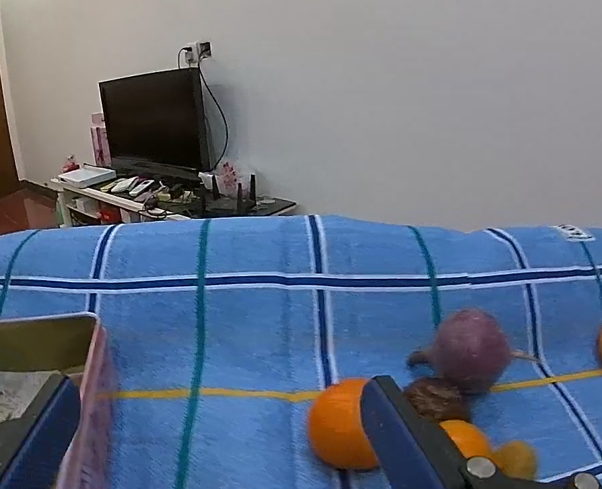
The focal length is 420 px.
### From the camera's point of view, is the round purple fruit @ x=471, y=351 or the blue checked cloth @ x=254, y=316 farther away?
the blue checked cloth

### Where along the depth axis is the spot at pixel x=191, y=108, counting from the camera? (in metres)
1.597 metres

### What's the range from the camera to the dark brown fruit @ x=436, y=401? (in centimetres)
19.4 centimetres

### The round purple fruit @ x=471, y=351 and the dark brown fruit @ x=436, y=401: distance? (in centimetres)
3.5 centimetres

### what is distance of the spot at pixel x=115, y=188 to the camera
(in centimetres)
182.2 centimetres

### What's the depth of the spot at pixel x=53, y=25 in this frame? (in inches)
91.2 inches

